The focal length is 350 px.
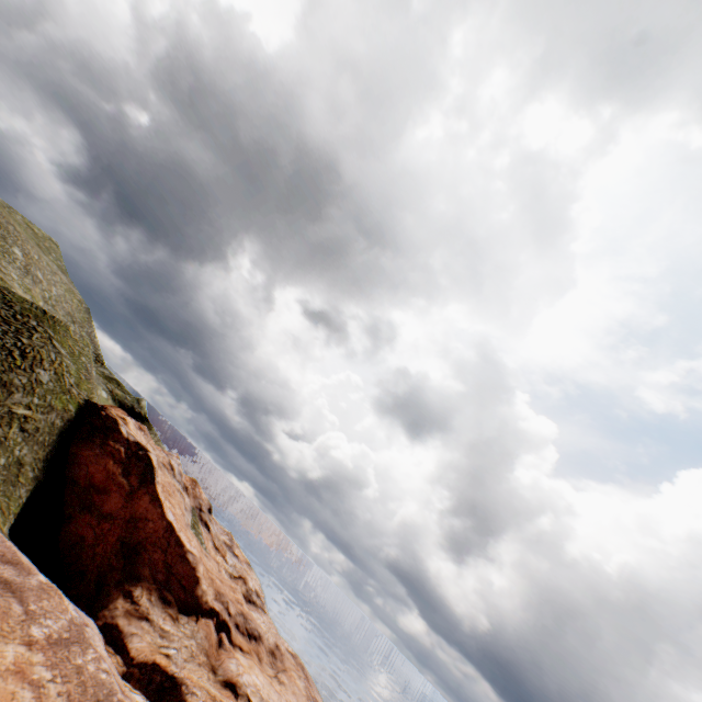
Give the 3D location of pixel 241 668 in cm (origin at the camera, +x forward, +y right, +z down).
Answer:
(3369, -1047, 3048)

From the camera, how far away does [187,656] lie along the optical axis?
3011cm

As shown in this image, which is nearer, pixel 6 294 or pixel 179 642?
pixel 179 642

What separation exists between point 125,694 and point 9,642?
258 inches

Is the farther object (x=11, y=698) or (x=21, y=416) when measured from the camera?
(x=21, y=416)

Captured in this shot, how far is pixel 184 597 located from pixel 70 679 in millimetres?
18850

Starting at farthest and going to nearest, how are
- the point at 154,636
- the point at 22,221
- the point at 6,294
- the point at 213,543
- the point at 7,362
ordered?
1. the point at 22,221
2. the point at 213,543
3. the point at 6,294
4. the point at 7,362
5. the point at 154,636

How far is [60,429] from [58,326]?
13.2 m

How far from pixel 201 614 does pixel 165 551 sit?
24.1 ft

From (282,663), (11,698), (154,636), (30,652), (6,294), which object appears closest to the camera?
(11,698)

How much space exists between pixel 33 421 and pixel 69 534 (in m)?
10.5

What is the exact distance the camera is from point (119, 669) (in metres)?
25.3

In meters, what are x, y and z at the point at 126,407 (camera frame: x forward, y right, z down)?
(56.44, -36.07, 9.08)

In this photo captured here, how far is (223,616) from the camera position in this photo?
3609cm

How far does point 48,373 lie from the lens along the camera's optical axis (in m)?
34.5

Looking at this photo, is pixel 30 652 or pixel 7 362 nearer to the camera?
pixel 30 652

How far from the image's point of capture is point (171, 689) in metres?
25.9

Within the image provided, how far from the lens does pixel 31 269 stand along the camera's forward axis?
57438mm

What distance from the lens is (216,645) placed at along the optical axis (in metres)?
34.0

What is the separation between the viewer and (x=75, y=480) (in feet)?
109

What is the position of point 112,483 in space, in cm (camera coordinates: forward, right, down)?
(3438, -2336, 1294)

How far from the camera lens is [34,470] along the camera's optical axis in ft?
98.9

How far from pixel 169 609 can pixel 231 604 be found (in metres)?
7.75
